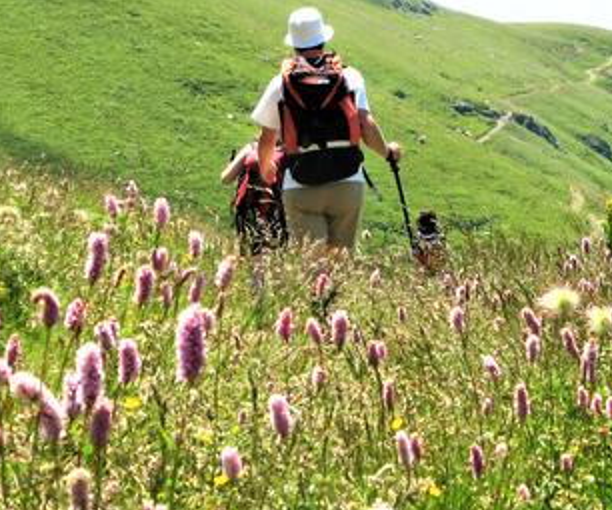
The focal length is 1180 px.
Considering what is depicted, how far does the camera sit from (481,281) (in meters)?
9.54

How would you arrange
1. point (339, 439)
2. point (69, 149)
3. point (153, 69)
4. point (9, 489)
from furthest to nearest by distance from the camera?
point (153, 69)
point (69, 149)
point (339, 439)
point (9, 489)

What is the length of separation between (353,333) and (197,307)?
11.1 ft

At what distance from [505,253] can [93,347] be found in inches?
394

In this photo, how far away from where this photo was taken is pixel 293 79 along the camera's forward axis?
396 inches

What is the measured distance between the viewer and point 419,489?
3.84 meters

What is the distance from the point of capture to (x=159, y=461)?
147 inches

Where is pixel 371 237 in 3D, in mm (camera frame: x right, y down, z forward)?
(784, -217, 14253)

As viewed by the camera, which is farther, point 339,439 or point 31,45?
point 31,45

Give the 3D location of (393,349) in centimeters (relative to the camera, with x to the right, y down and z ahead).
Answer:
(53, 57, 714)

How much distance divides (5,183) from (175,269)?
9.14 meters

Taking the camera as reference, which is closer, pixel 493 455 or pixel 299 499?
pixel 299 499

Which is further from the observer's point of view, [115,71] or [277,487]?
[115,71]

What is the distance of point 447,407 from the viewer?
19.5ft

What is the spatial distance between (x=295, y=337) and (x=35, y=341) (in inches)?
83.8

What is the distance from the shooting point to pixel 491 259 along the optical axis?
12.0 m

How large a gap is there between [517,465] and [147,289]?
7.53 ft

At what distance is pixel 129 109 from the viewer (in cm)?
7078

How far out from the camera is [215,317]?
4721 millimetres

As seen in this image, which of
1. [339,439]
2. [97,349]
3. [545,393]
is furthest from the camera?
[545,393]

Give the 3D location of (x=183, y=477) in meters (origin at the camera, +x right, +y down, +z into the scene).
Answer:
(-0.45, 0.81, 4.34)

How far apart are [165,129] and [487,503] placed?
217 ft

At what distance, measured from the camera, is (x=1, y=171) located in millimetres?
16037
